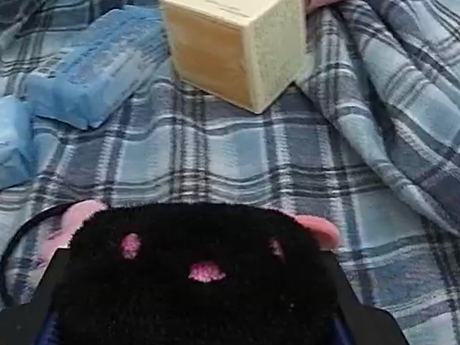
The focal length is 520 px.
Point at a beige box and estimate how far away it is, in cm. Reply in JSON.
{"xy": [231, 19], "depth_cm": 21.1}
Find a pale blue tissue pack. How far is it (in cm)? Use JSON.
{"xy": [114, 57], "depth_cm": 24.7}
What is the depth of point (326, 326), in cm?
9.0
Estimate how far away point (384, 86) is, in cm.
20.9
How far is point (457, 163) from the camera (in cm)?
16.8
